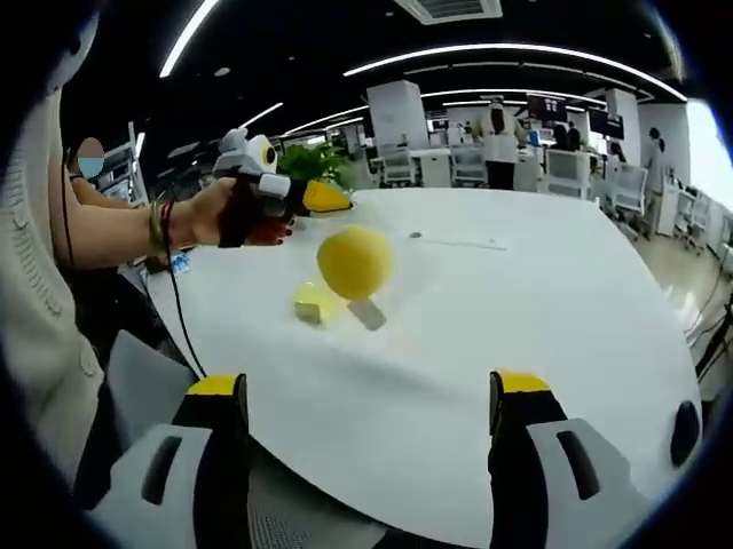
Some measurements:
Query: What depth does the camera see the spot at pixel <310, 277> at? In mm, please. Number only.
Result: 569
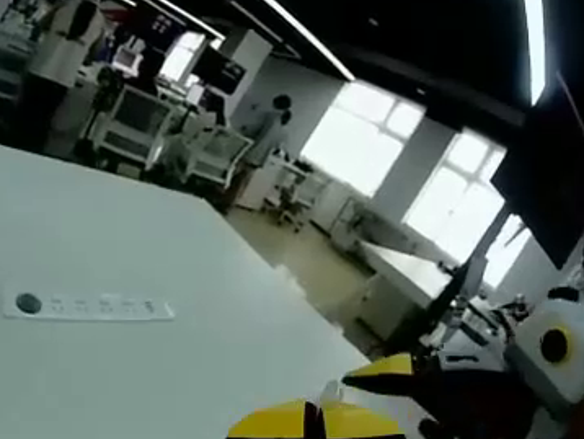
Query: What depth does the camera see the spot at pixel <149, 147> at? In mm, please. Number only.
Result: 2485
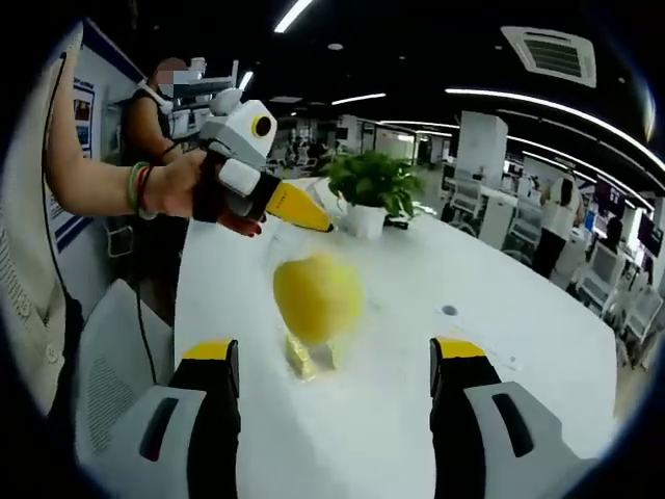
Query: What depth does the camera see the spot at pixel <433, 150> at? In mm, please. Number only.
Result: 5156
